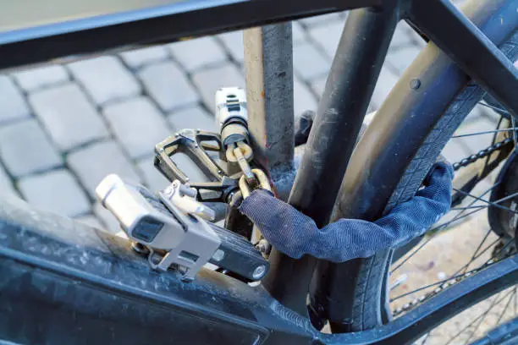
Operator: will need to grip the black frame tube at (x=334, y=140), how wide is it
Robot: 1.5 inches
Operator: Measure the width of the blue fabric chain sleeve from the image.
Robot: 1.4 inches
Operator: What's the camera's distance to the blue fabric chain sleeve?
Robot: 36.5 inches
